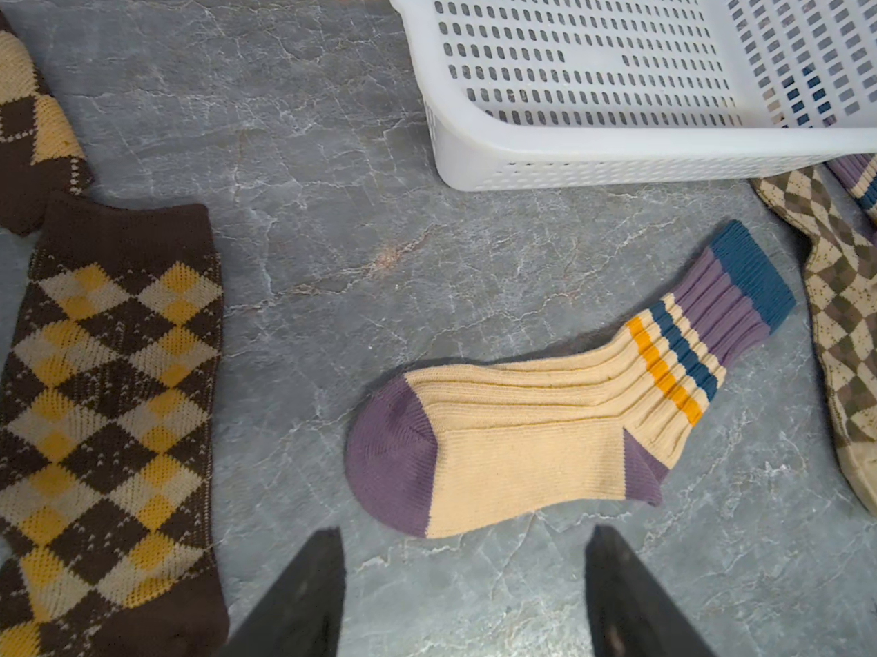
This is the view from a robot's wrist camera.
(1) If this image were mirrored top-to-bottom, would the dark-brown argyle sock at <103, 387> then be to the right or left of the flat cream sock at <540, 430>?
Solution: left
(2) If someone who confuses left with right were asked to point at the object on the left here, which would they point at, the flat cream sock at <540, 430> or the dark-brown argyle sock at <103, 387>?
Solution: the flat cream sock
